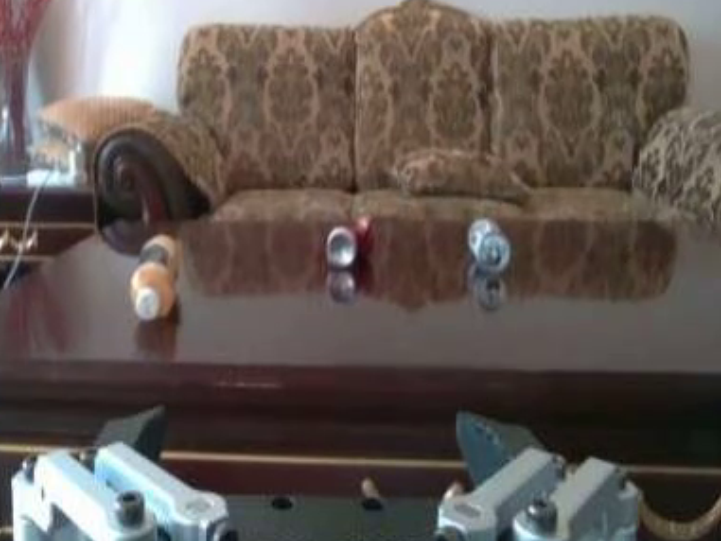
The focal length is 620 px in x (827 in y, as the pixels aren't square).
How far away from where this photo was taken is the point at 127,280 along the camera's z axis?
1.03 metres

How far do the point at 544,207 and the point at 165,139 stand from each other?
1.27 m

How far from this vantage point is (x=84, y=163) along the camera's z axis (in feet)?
6.79

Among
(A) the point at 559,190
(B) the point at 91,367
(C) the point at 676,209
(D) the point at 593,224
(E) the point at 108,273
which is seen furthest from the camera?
(A) the point at 559,190

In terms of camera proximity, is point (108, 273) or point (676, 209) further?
point (676, 209)

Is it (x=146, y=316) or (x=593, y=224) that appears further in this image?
(x=593, y=224)

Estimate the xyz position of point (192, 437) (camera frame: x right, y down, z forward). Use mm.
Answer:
(-218, 161, 769)

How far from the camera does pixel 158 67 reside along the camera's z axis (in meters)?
2.74

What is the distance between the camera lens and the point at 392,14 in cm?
254.0

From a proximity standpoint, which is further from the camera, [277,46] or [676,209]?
[277,46]

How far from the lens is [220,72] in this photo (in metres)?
2.45

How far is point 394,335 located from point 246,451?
22.4cm

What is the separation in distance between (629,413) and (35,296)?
2.855 ft

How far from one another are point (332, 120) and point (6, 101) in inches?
57.92

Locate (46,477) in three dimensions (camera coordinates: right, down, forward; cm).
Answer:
(-7.6, 3.8, 14.1)

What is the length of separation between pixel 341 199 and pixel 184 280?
1264 mm

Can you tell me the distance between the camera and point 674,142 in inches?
90.35

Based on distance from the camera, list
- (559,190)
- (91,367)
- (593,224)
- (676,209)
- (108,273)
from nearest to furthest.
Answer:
(91,367)
(108,273)
(593,224)
(676,209)
(559,190)

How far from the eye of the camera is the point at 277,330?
0.84 meters

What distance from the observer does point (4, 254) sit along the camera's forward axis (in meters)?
2.02

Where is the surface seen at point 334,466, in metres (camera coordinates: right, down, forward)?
(-0.037, 0.185, 0.786)

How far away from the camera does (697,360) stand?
790mm

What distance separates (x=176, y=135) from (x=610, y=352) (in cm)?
164.9
